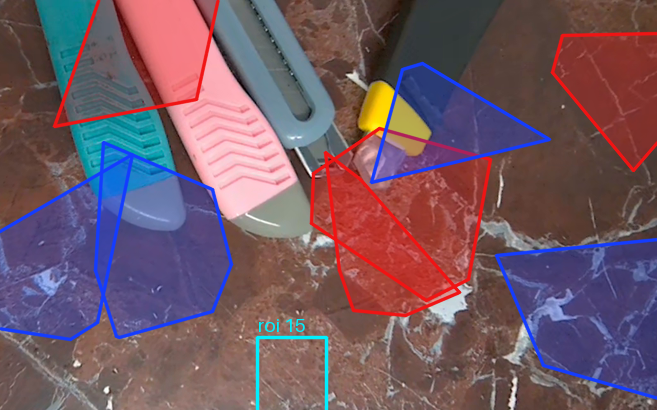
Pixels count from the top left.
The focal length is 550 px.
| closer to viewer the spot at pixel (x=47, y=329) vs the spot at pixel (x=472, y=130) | The spot at pixel (x=47, y=329) |
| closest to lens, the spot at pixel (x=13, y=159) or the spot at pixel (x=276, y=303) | The spot at pixel (x=13, y=159) |
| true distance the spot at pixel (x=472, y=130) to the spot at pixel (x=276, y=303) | 115 millimetres |
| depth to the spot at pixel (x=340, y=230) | 252 millimetres |
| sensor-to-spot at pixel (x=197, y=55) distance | 210 millimetres |
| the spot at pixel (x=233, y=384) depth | 233 millimetres |
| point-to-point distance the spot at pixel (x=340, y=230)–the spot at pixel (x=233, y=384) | 76 millimetres |
